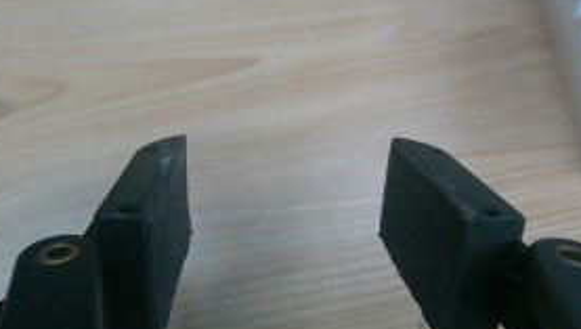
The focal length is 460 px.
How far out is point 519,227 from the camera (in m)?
0.075

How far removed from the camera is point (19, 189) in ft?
0.434

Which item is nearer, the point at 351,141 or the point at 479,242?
the point at 479,242

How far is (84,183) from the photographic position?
13.8 cm

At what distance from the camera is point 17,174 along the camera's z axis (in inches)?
5.29

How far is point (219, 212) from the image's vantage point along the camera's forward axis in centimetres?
14.2

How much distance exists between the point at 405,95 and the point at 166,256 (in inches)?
5.04

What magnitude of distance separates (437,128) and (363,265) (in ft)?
0.213

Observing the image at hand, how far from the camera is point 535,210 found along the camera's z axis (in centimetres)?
16.7

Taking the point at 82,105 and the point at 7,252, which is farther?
the point at 82,105

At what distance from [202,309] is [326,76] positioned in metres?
0.099

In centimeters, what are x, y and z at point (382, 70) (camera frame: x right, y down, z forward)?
(3.7, -3.8, 18.7)

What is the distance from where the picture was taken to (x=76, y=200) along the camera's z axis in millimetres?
134

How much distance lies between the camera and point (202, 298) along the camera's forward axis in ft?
0.419

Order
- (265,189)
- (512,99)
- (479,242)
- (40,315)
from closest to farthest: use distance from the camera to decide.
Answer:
(40,315), (479,242), (265,189), (512,99)

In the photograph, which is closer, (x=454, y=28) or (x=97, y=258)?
(x=97, y=258)

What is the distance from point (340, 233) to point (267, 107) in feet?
0.173

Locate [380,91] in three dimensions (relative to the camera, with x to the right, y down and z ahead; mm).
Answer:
(35, -29, 181)

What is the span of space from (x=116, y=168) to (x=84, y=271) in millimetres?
84

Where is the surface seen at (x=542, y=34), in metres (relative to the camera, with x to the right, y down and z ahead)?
(0.114, -0.059, 0.218)

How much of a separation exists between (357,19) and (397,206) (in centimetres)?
12.4

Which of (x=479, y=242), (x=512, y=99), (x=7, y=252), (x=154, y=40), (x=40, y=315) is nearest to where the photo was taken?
(x=40, y=315)

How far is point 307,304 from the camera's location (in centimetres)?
13.3
